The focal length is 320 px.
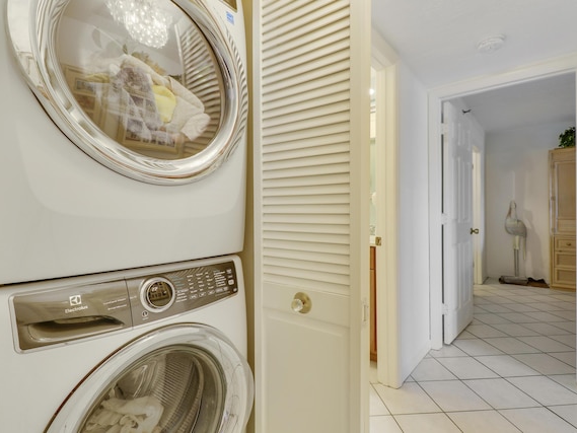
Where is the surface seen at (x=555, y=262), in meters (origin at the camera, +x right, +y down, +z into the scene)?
(3.54, 0.61, 4.24)

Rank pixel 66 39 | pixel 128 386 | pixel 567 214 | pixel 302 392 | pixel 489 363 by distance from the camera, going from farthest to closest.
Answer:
pixel 567 214 → pixel 489 363 → pixel 302 392 → pixel 128 386 → pixel 66 39

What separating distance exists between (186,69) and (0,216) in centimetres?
55

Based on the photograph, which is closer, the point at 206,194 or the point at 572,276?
the point at 206,194

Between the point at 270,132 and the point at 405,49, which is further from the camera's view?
the point at 405,49

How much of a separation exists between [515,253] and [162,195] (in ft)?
17.7

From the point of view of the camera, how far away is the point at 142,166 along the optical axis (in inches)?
29.3

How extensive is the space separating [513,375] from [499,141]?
3.86 m

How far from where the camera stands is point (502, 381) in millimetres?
2092

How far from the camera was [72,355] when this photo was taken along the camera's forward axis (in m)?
0.64

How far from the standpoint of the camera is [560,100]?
3.40 meters

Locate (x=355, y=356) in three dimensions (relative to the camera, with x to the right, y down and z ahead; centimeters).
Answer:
(18, 37, 85)

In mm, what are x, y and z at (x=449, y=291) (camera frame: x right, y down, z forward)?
(1323, 616, 2619)

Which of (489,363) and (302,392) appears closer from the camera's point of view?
(302,392)

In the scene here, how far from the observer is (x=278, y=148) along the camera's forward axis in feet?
3.33

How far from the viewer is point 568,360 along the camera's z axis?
235 cm

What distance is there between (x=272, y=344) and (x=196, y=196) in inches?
21.0

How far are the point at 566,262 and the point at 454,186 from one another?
2.74 m

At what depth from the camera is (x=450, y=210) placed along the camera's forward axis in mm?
2641

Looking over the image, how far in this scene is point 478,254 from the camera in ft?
15.4

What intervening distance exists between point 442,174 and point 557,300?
2619mm

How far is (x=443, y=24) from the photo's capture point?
1.69 metres

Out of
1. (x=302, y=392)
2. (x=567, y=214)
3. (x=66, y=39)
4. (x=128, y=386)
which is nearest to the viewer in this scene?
(x=66, y=39)
